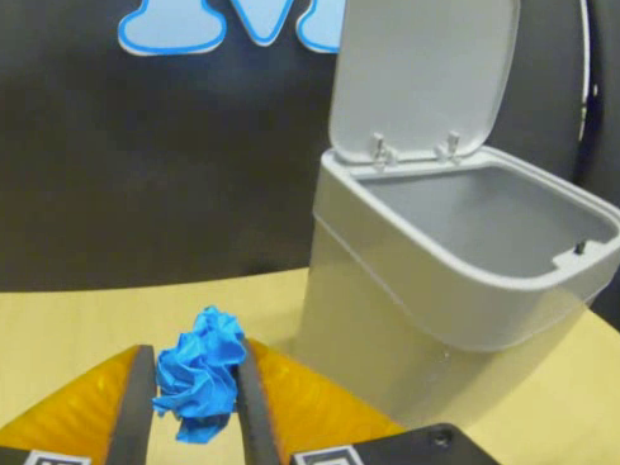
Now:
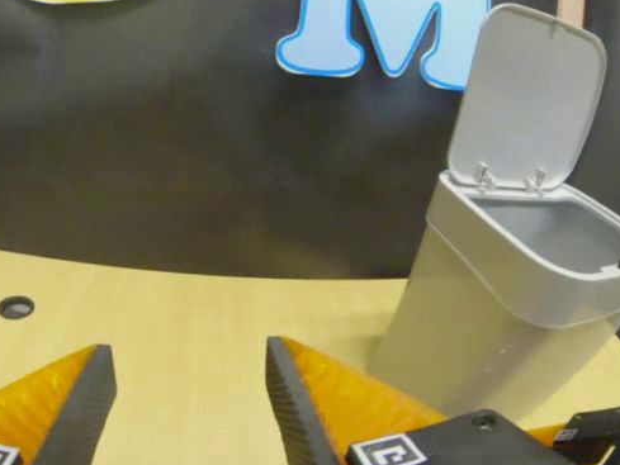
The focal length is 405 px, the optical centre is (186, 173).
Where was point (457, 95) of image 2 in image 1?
[333, 58]
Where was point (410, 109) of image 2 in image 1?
[290, 81]
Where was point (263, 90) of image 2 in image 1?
[114, 80]
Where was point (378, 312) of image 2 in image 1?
[287, 309]
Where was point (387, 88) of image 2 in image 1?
[259, 60]
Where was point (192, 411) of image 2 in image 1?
hidden
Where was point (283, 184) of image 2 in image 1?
[153, 181]
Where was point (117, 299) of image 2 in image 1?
[3, 327]
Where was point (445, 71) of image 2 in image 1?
[322, 32]
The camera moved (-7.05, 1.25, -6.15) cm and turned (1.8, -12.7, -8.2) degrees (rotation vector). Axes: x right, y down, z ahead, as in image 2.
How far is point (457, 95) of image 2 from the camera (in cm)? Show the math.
In image 1: (333, 58)
Lens distortion: too large to triangulate
Depth ≈ 50.2 cm
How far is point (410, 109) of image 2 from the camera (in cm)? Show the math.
In image 1: (290, 81)
Lens distortion: too large to triangulate
Depth ≈ 51.9 cm
